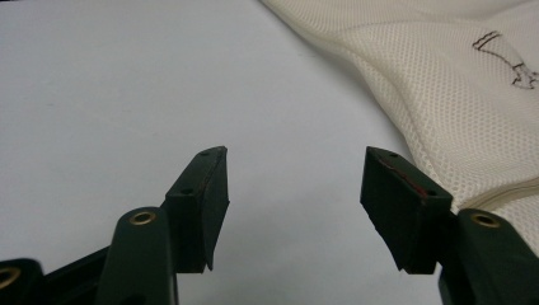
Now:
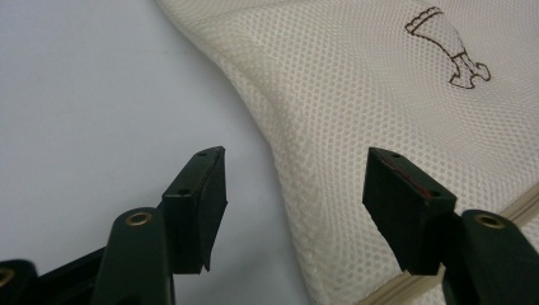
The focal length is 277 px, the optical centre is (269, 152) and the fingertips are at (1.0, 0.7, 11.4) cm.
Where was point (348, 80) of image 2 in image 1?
[442, 75]
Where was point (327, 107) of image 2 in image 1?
[433, 91]
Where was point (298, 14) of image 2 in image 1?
[401, 29]
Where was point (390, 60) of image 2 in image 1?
[463, 64]
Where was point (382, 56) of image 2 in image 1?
[460, 63]
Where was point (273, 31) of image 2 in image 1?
[386, 39]
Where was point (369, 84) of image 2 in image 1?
[456, 79]
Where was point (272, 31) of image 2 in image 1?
[386, 39]
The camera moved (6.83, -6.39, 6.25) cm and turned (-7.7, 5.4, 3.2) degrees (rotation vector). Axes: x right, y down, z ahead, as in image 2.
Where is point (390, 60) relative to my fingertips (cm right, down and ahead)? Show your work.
In image 1: (463, 64)
Lens distortion: small
Corrected for the turn = (463, 64) rotated by (7.7, -5.4, -3.2) degrees = (429, 17)
Parallax in y = 17 - 60 = -43 px
Pixels from centre = 17 - 152 = -135 px
Depth = (focal length * move down - pixels from centre * move ahead) / parallax = (277 * (-6.39) - (-135) * 6.25) / (-43) = (-1770.03 - (-843.75)) / (-43) = -926.28 / (-43) = 21.5 cm
Right of the camera = (x - centre x) * depth / focal length = (390 - 269) * 21.5 / 277 = 9.4 cm
Down from the camera = (y - centre y) * depth / focal length = (60 - 152) * 21.5 / 277 = -7.1 cm
From the fingertips = (right, down, depth) - fingertips = (9.4, -7.1, 21.5) - (1.0, 0.7, 11.4) = (8.4, -7.8, 10.1) cm
Between the fingers? no
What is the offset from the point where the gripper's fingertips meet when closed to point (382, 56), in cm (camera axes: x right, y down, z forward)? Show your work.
In image 1: (460, 63)
Lens distortion: small
Corrected for the turn = (460, 63) rotated by (7.7, -5.4, -3.2) degrees = (427, 16)
Parallax in x = 427 - 382 = 45 px
Pixels from centre = 427 - 269 = 158 px
Depth = (focal length * move right - pixels from centre * move ahead) / parallax = (277 * 6.83 - 158 * 6.25) / 45 = (1891.91 - 987.5) / 45 = 904.41 / 45 = 20.1 cm
Right of the camera = (x - centre x) * depth / focal length = (382 - 269) * 20.1 / 277 = 8.2 cm
Down from the camera = (y - centre y) * depth / focal length = (56 - 152) * 20.1 / 277 = -7.0 cm
From the fingertips = (right, down, depth) - fingertips = (8.2, -7.0, 20.1) - (1.0, 0.7, 11.4) = (7.2, -7.7, 8.7) cm
Between the fingers? no
